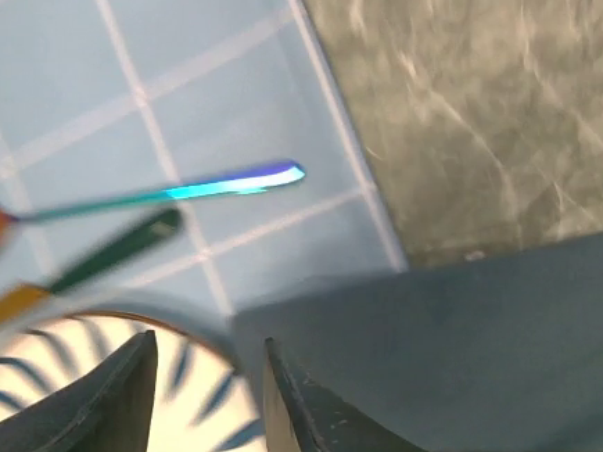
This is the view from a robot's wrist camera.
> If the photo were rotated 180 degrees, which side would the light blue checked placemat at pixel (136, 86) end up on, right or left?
right
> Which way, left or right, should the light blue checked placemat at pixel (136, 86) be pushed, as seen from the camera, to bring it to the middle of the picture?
right
